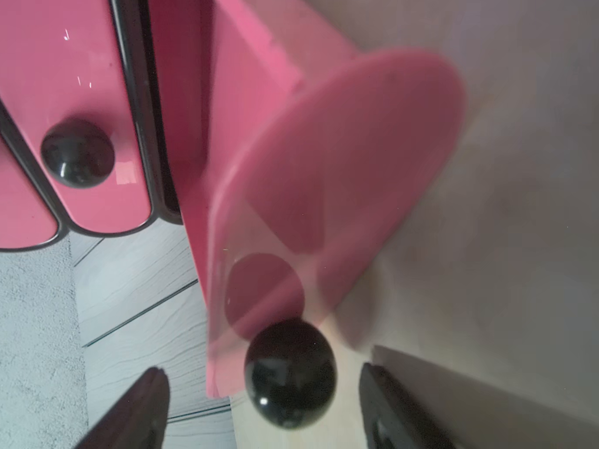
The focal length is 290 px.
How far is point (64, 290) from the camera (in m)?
0.491
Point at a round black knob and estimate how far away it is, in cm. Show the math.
Pixel: (291, 375)
Endpoints: (248, 394), (334, 355)
Span in the image = √((334 - 248)² + (394 - 355)²) = 94 px
Actual span ≈ 2.7 cm
Distance = focal length × actual span / span in the image = 290 × 2.7 / 94 = 8.3 cm
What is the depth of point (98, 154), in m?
0.133
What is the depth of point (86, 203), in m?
0.175
